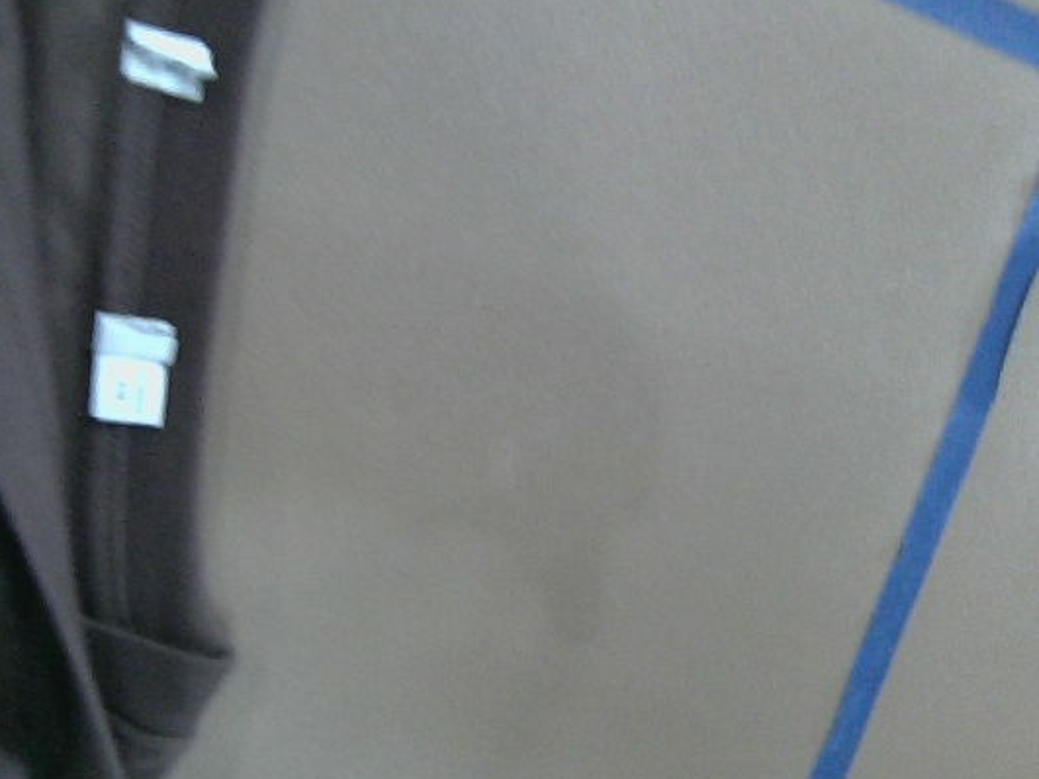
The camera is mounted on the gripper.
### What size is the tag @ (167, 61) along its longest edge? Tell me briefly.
0.016 meters or so.

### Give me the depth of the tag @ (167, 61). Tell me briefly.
0.158 meters, roughly.

